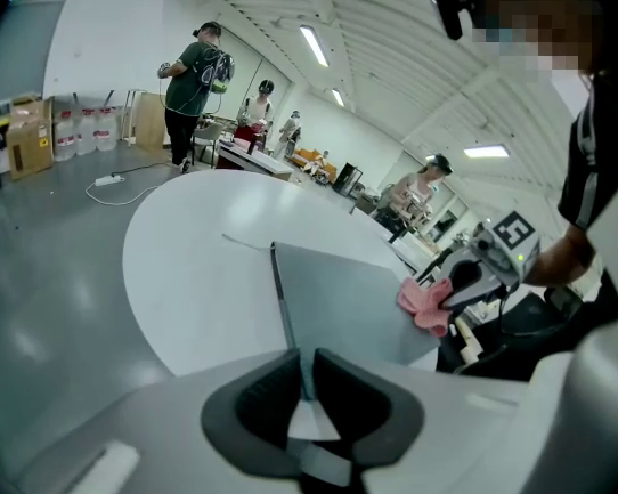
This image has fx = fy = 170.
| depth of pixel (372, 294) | 20.4 cm |
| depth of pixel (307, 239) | 27.2 cm |
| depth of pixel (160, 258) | 11.8 cm |
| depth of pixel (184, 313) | 9.8 cm |
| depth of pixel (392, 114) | 369.4 cm |
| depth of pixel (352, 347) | 12.8 cm |
